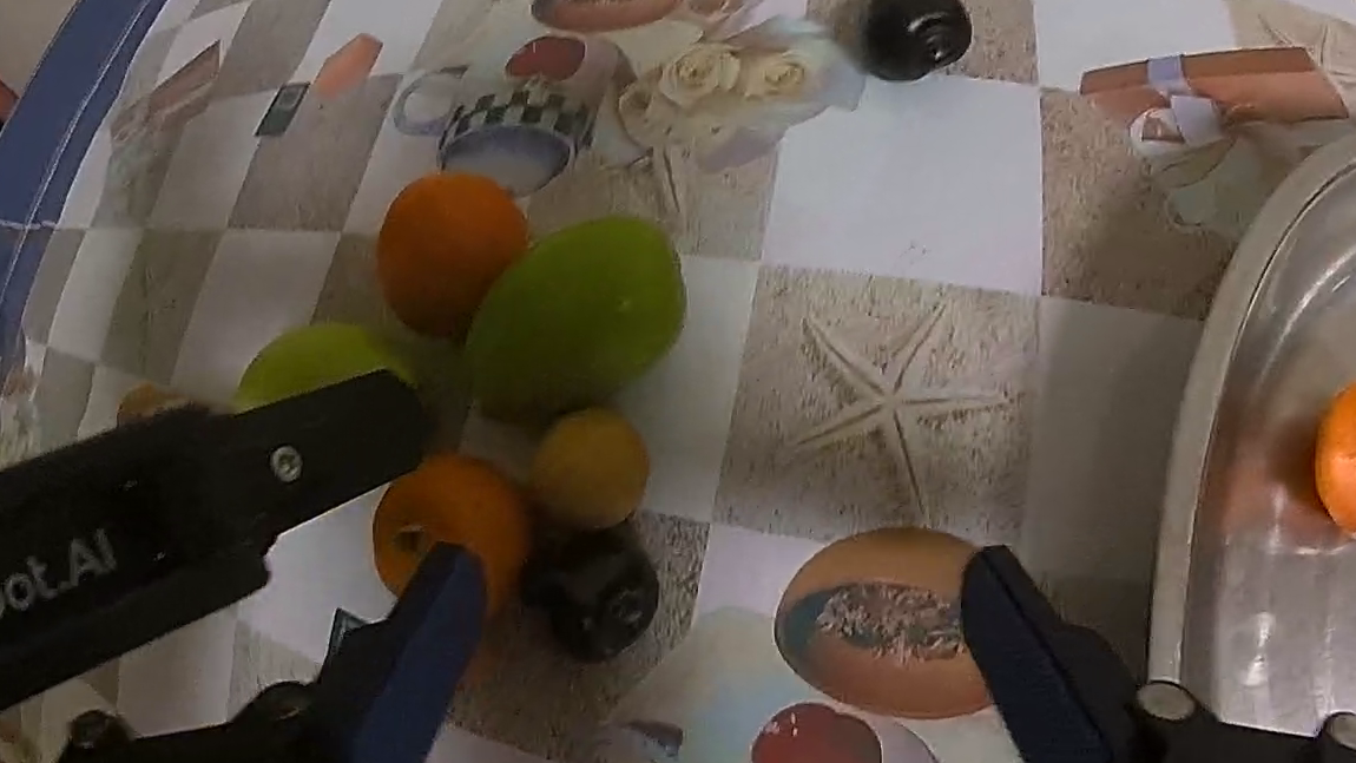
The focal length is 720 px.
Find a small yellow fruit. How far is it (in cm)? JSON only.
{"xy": [591, 467], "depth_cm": 14.2}
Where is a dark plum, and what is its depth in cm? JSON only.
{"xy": [593, 591], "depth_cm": 13.3}
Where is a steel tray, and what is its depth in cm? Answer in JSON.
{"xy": [1310, 614], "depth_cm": 11.5}
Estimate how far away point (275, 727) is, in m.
0.06
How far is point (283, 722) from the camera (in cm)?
6.4
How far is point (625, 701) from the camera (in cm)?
14.4
